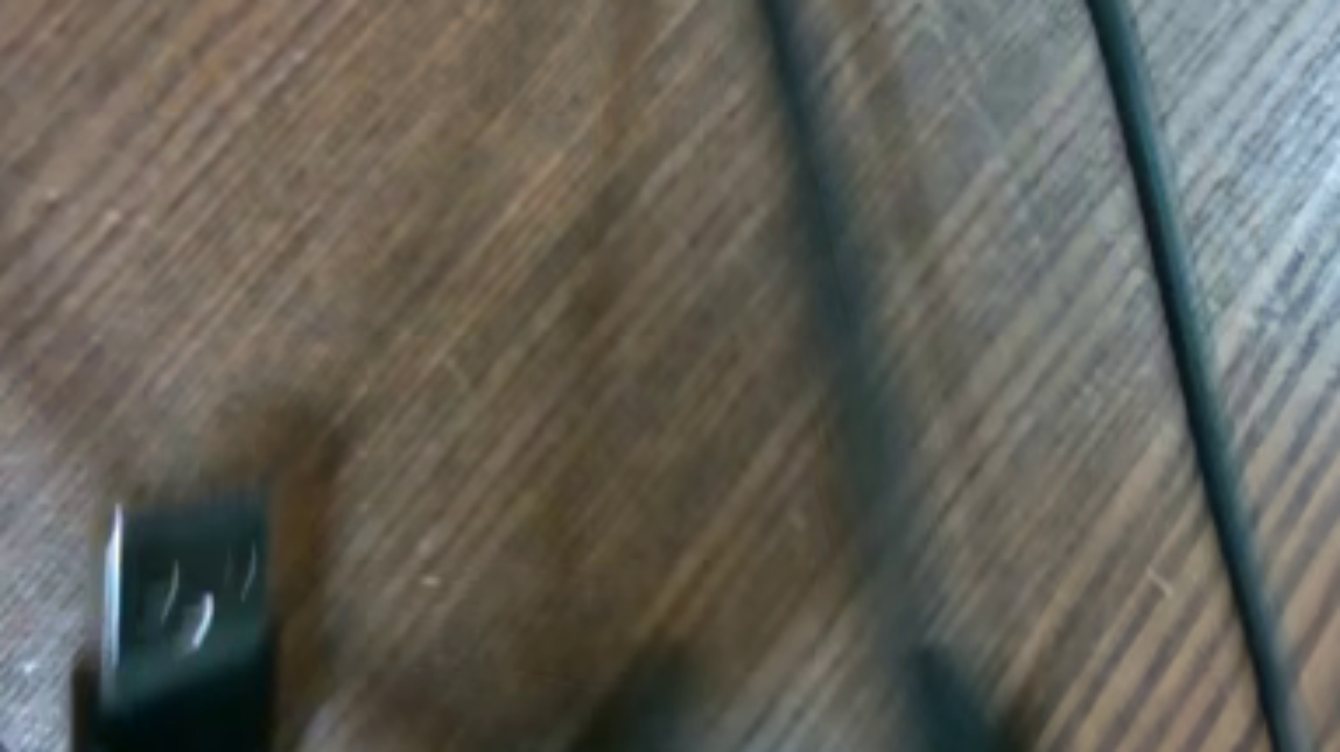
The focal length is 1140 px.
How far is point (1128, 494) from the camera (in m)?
0.125
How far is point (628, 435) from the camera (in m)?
0.110
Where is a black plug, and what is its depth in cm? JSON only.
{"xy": [180, 683], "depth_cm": 9.8}
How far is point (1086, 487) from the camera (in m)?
0.123
